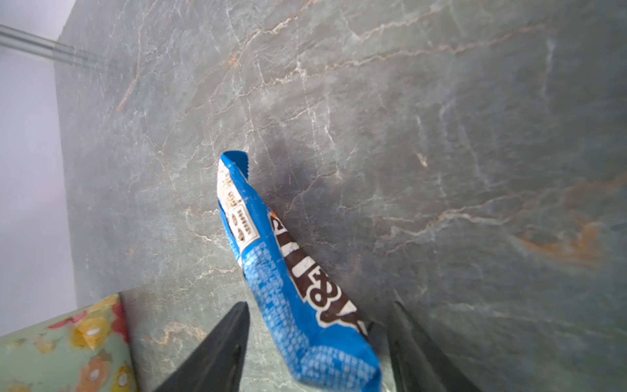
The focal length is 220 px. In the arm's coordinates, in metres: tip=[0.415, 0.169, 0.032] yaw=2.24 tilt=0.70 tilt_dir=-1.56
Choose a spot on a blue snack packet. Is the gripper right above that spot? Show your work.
Blue snack packet: pixel (282, 270)
Going straight down, the gripper lands at: (316, 316)
Offset right in the image ≈ -0.009 m
Offset up in the image ≈ 0.020 m
Image right, in the arm's axes = (cos(yaw), sin(yaw)) = (cos(2.24), sin(2.24)) = (-0.620, 0.784)
Image up, in the arm's axes = (-sin(yaw), cos(yaw)) = (-0.784, -0.620)
Move = offset right · image right + offset up · image up = -0.009 · (-0.620, 0.784) + 0.020 · (-0.784, -0.620) = (-0.010, -0.019) m
Target = tip + move = (0.415, 0.169) + (-0.010, -0.019) = (0.405, 0.150) m
Distance to move = √((-0.010)² + (-0.019)²) = 0.021 m
Lined up (within 0.02 m)? 0.021 ≥ 0.02, so no
